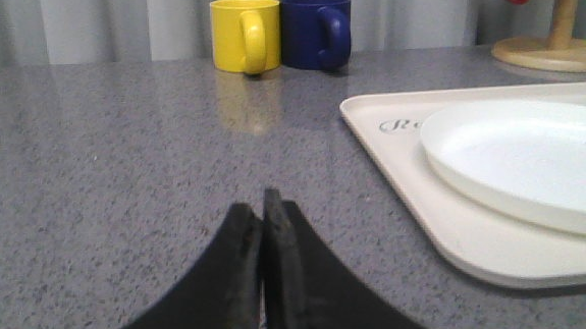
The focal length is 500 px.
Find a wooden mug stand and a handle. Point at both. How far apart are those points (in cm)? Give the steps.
Wooden mug stand: at (557, 52), depth ≈ 60.9 cm
Handle: at (333, 57), depth ≈ 57.9 cm
Offset across the image ≈ 27.4 cm
Depth offset = 60.9 - 57.9 = 3.0 cm
Total distance = sqrt(offset across the image^2 + depth offset^2) = sqrt(27.4^2 + 3.0^2) = 27.6 cm
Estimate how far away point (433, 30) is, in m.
0.702
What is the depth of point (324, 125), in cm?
44.0
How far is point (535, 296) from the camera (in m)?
0.233
